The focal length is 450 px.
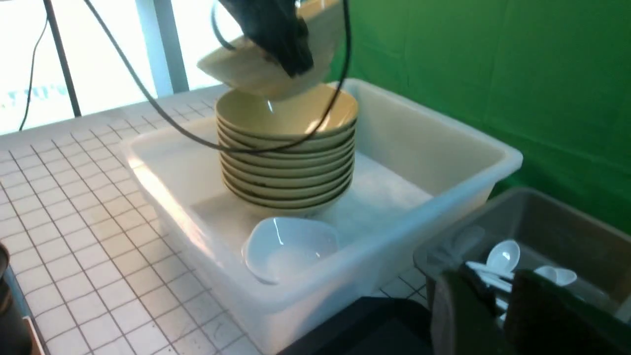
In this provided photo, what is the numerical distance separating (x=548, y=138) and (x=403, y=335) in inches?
14.94

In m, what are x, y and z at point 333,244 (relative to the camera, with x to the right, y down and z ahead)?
(0.024, 0.086, 0.612)

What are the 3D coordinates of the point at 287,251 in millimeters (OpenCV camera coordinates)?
(-39, 97, 616)

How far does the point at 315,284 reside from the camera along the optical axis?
0.463 m

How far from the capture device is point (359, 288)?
57.8 centimetres

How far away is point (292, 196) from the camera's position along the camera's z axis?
61.8 centimetres

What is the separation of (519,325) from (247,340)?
0.500 meters

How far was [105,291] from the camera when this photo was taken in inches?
24.44

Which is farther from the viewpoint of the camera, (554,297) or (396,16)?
(396,16)

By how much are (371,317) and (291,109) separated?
0.984 ft

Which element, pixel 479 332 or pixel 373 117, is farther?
pixel 373 117

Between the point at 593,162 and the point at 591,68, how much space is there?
0.444 feet

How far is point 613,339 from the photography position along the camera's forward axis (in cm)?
8.3

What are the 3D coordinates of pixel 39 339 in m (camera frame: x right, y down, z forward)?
(-0.341, 0.195, 0.552)

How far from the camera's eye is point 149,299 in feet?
2.008

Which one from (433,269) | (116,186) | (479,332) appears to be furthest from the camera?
(116,186)

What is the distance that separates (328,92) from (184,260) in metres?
0.329

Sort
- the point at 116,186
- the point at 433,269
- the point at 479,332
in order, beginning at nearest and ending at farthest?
1. the point at 479,332
2. the point at 433,269
3. the point at 116,186

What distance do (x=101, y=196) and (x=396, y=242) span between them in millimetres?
535

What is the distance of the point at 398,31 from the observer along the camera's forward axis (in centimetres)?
86.8

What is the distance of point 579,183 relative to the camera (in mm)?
676

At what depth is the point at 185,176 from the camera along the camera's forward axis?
2.422ft
